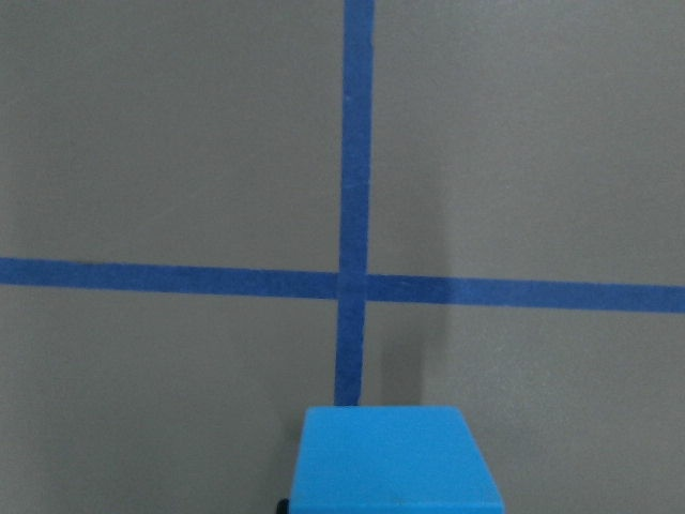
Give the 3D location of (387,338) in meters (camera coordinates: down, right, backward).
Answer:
(0.031, 0.017, -0.181)

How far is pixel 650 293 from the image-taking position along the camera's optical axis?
0.582 feet

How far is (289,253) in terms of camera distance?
0.176 m

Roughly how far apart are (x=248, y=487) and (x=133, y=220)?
0.363 ft

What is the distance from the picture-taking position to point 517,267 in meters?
0.176

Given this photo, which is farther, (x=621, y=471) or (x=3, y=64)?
(x=621, y=471)

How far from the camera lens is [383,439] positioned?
13.4 cm

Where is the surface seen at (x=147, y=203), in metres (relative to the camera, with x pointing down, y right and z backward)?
(-0.018, -0.069, -0.174)

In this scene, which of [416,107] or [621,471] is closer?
[416,107]

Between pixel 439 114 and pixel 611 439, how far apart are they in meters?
0.138

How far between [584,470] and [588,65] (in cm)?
14.8

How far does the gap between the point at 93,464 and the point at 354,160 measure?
153 mm

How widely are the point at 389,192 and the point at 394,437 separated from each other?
8.1 cm

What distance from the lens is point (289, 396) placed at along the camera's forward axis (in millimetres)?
185

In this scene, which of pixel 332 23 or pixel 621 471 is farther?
pixel 621 471

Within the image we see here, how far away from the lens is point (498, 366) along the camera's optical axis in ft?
0.598

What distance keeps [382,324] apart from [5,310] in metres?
0.138

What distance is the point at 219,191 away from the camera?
173mm

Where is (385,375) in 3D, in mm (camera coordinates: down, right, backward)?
(45, 16, -183)

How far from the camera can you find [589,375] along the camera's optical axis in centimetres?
18.3

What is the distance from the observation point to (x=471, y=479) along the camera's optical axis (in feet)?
0.386
